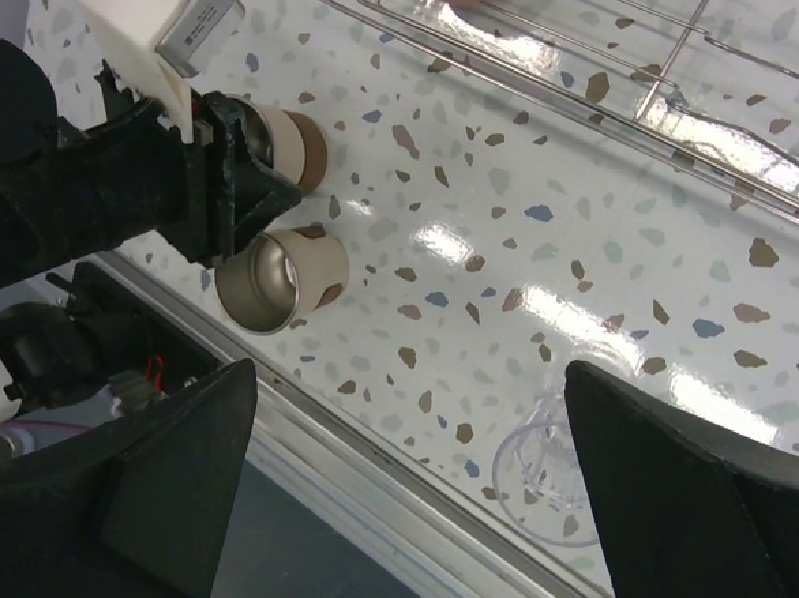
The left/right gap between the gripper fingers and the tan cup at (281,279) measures 10.9 centimetres left.
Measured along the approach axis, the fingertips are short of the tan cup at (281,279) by 22.0 centimetres.
